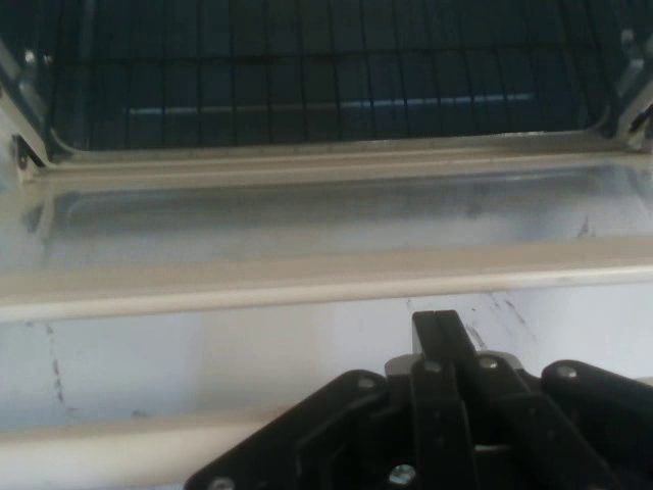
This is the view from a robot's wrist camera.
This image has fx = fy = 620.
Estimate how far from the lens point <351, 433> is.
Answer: Maybe 12.3 centimetres.
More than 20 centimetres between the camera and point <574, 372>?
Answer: no
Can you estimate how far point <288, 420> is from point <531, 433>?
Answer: I get 4.4 centimetres.
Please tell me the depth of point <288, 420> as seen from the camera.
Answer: Its depth is about 11.8 centimetres.
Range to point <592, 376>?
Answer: 13.3 centimetres from the camera.
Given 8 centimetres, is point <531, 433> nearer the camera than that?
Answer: no
